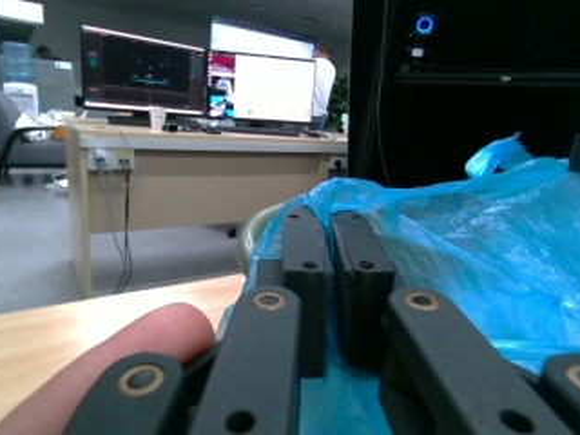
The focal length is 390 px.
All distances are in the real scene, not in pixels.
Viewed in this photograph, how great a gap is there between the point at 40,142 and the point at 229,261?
2089mm

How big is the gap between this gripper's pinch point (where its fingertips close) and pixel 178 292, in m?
0.465

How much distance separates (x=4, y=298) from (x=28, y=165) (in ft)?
6.351

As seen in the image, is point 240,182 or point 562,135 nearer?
point 562,135

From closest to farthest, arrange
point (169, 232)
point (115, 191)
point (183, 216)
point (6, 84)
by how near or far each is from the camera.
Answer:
point (115, 191), point (183, 216), point (169, 232), point (6, 84)

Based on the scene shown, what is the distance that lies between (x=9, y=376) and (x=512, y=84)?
1397 mm

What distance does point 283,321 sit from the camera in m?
0.065

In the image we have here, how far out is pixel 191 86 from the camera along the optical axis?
2063 mm

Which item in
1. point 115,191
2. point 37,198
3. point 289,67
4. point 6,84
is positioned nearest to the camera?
point 115,191

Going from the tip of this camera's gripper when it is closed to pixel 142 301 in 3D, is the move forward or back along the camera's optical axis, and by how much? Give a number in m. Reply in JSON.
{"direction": "forward", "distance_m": 0.394}

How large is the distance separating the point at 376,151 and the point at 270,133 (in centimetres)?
69.3

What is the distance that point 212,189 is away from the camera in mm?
1778

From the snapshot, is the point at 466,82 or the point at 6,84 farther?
the point at 6,84

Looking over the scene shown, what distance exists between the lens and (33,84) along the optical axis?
3866 mm

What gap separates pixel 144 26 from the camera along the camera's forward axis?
4664 mm

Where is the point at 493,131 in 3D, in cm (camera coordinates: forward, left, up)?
(135.2, -70.1, 29.6)

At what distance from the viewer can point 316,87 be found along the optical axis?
2289mm

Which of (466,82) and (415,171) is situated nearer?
(466,82)

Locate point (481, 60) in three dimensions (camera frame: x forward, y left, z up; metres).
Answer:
(1.371, -0.668, 0.548)

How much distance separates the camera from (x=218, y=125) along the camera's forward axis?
202.8 centimetres

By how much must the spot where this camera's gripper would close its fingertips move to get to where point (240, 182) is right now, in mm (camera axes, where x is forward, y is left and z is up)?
(1741, 245, 173)

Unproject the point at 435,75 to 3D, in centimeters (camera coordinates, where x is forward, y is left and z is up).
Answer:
(144.6, -53.7, 52.4)

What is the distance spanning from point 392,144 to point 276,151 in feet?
1.845

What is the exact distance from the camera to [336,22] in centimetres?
490.9

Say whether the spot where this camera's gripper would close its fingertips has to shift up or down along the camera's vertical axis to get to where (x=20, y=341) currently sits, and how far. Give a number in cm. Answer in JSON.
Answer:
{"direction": "down", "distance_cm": 12.3}

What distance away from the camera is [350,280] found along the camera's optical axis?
0.267 feet

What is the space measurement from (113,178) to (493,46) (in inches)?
57.50
